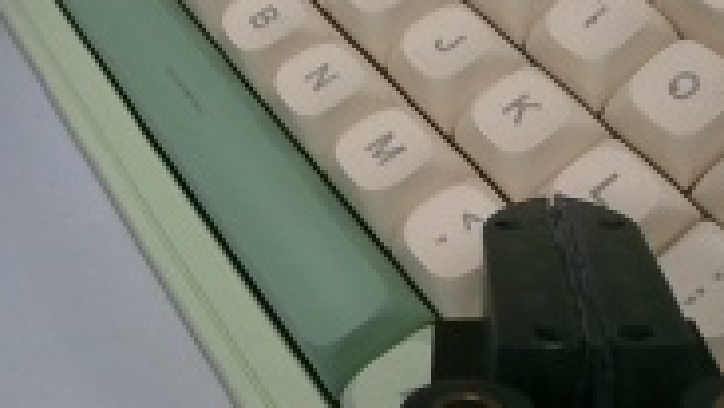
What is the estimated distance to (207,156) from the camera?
14.1cm

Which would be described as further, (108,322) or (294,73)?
(108,322)

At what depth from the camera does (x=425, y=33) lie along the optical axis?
138 millimetres

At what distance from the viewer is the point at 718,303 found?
3.99 inches

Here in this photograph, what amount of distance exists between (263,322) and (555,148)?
0.161 ft

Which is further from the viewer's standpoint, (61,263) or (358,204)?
(61,263)

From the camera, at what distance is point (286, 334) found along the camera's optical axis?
0.419 ft

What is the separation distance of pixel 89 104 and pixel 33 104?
44 millimetres

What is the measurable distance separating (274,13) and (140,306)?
0.059 m

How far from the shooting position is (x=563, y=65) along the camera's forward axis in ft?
0.425

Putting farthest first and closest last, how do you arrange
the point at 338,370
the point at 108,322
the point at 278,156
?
1. the point at 108,322
2. the point at 278,156
3. the point at 338,370

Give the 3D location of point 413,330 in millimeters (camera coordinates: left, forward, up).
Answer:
(-7, 117, -17)

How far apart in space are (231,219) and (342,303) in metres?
0.025

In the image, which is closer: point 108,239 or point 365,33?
point 365,33

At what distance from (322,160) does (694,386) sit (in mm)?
79

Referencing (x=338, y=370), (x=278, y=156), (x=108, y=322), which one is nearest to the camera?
(x=338, y=370)

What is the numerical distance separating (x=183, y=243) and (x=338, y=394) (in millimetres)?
38

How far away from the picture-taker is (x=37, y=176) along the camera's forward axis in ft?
0.619

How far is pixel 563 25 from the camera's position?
13.0 centimetres

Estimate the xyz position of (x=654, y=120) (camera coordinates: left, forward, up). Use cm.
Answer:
(-4.1, 11.7, 1.2)

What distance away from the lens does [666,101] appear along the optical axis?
118 millimetres

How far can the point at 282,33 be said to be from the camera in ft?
0.483

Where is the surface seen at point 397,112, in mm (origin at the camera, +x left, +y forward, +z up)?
(-6, 133, 14)
